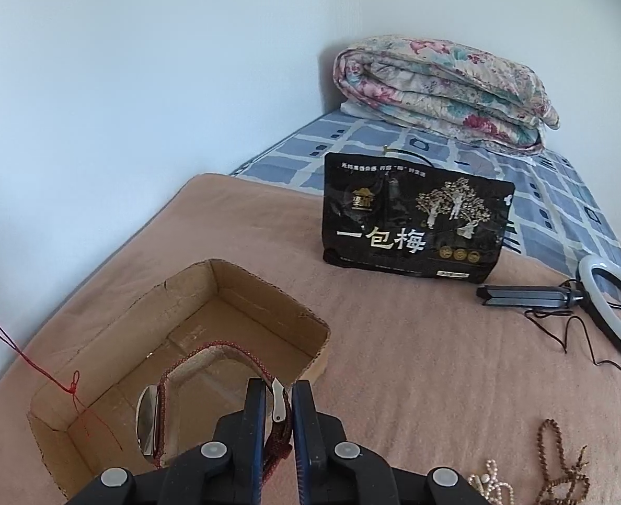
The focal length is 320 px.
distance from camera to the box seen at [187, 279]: 0.326 m.
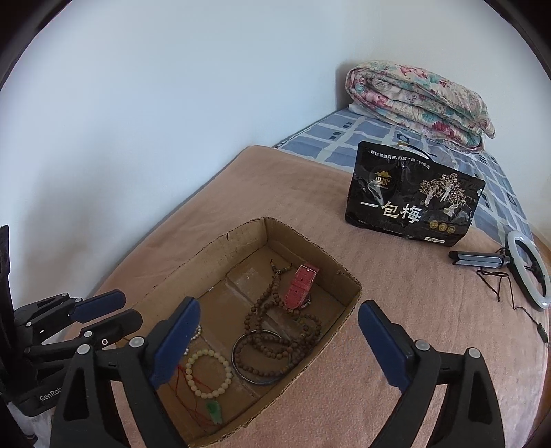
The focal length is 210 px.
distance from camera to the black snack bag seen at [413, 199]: 0.285 m.
